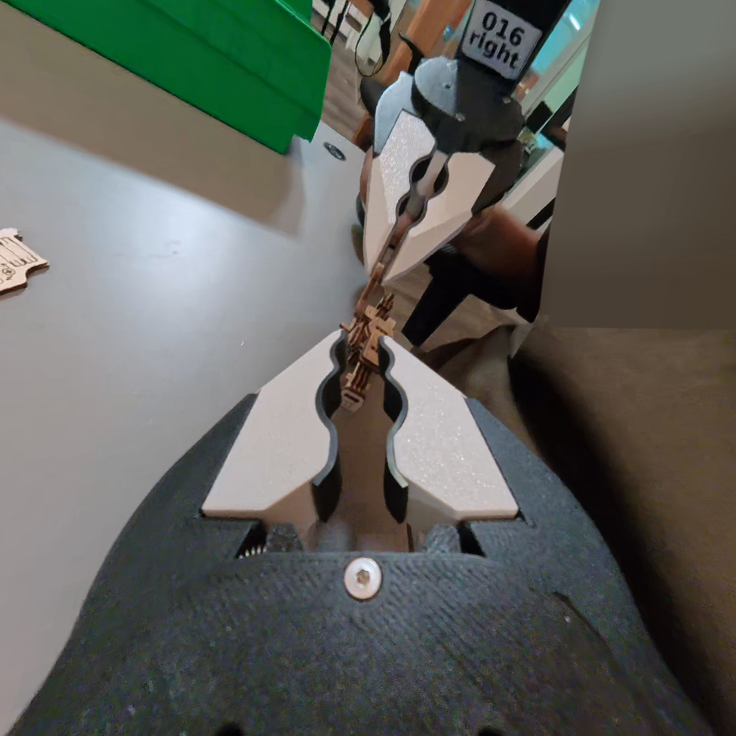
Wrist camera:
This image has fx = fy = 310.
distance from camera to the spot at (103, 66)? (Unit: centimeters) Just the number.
24

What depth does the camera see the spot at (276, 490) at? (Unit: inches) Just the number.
3

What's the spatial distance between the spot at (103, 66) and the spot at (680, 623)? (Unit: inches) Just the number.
19

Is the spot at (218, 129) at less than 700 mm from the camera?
Yep

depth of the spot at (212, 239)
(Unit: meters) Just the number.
0.21

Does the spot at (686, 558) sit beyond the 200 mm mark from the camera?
Nope

